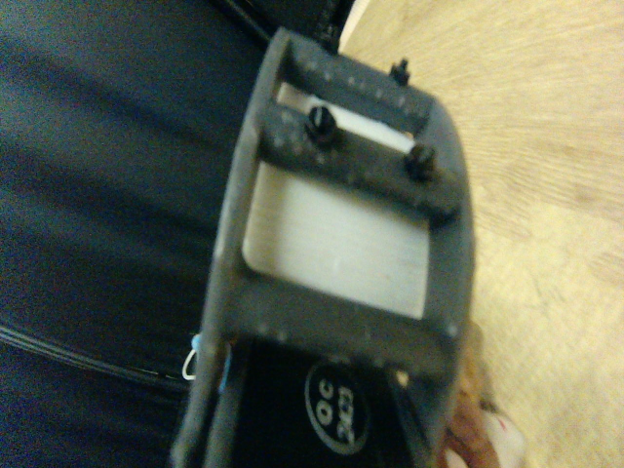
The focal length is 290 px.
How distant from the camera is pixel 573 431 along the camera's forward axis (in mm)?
87
